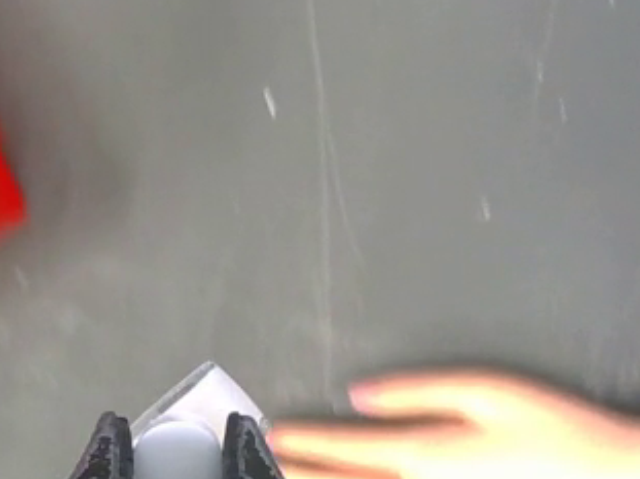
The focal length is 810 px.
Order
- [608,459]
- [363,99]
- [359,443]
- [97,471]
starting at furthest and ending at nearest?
1. [363,99]
2. [359,443]
3. [608,459]
4. [97,471]

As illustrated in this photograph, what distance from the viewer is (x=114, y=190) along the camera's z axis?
0.412m

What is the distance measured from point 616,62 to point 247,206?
0.581ft

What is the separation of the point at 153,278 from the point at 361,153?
0.121m

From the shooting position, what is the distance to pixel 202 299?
406 millimetres

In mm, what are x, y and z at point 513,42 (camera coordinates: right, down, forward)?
(86, -88, 389)

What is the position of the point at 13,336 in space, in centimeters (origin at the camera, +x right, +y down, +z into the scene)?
(-16.6, 5.2, 41.8)

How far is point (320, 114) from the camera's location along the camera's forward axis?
0.400 metres

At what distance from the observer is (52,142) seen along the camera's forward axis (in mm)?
417

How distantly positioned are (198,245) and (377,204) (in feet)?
0.298

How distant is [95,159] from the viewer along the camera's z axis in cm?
41.4

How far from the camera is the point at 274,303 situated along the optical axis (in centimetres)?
40.1

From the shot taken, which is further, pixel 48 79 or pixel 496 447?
pixel 48 79

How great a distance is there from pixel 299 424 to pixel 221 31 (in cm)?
19.8

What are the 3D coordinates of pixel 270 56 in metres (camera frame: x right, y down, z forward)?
(-0.025, -0.089, 0.403)

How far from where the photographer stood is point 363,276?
396 mm

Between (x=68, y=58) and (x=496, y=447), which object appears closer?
(x=496, y=447)

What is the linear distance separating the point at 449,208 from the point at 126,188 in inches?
6.33

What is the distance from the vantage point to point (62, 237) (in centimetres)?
41.5

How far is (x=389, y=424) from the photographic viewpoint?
0.383 m

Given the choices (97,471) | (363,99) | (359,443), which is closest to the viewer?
(97,471)

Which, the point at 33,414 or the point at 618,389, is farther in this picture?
the point at 33,414
